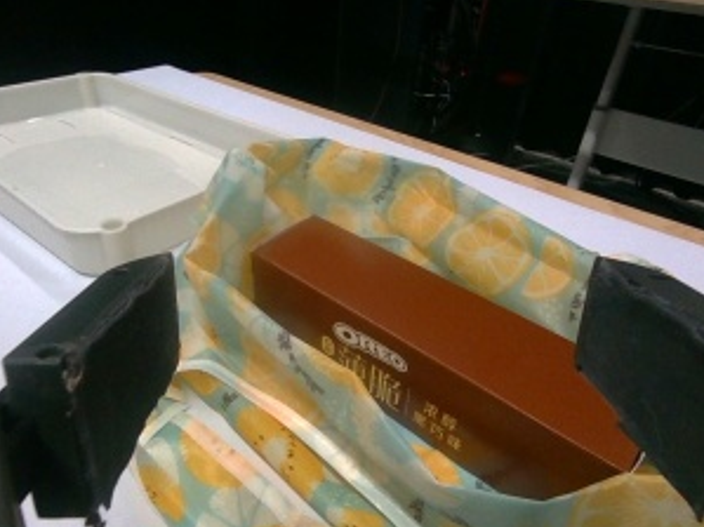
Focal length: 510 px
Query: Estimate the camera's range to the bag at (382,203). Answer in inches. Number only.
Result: 13.4
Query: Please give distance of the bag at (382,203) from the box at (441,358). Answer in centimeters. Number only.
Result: 15.3
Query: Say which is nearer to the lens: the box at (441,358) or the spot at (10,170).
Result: box at (441,358)
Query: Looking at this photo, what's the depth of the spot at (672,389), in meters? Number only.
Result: 0.074
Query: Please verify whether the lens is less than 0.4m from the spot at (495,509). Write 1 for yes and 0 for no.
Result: 1
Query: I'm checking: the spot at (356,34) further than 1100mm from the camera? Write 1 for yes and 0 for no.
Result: 1
